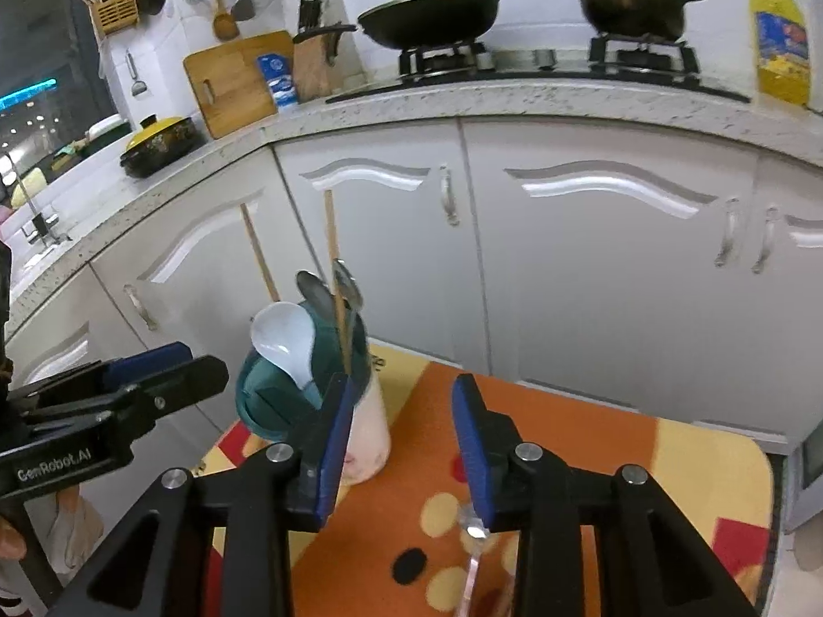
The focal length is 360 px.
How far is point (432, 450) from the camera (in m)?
0.318
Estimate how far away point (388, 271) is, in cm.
79.2
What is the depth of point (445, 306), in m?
0.764
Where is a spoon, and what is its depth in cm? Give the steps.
Pixel: (282, 328)
Endpoints: (259, 311), (311, 357)
Apparent size = sqrt((311 - 259)^2 + (357 - 311)^2) = 69 px
True size ≈ 6.0 cm
Distance = focal length * true size / apparent size = 360 * 6.0 / 69 = 31.3 cm
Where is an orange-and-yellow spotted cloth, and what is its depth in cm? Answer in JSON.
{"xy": [385, 566], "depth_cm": 23.4}
